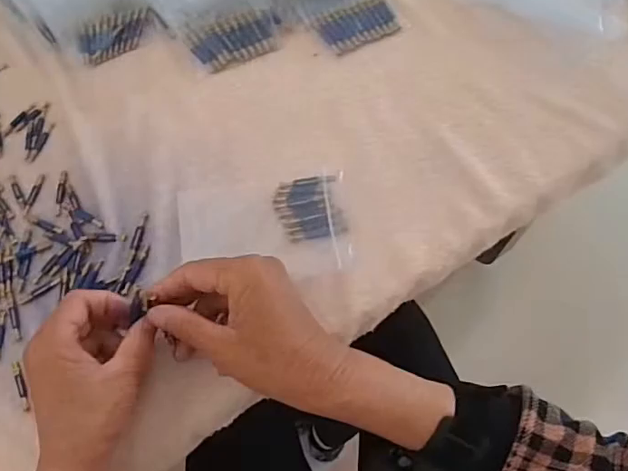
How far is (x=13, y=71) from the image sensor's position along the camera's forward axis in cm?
47.5

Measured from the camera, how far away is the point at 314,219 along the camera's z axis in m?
0.387

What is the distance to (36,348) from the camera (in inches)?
11.45

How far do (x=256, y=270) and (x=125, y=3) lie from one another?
294mm

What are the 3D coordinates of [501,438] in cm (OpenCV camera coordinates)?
(11.2, 11.3, 29.6)

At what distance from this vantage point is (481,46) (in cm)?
43.0

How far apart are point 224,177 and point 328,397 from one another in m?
0.186

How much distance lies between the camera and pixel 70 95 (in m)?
0.453

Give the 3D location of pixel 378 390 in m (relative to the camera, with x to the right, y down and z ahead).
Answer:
(0.038, 0.086, 0.304)

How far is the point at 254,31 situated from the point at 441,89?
157 millimetres

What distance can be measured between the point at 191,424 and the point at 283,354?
10.6 centimetres

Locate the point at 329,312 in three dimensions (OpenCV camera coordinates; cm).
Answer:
(1.0, 5.1, 36.8)

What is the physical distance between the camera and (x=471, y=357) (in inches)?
52.53

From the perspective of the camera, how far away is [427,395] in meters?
0.310

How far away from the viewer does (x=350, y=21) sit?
17.62 inches

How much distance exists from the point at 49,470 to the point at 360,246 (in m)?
0.246

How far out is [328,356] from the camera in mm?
311
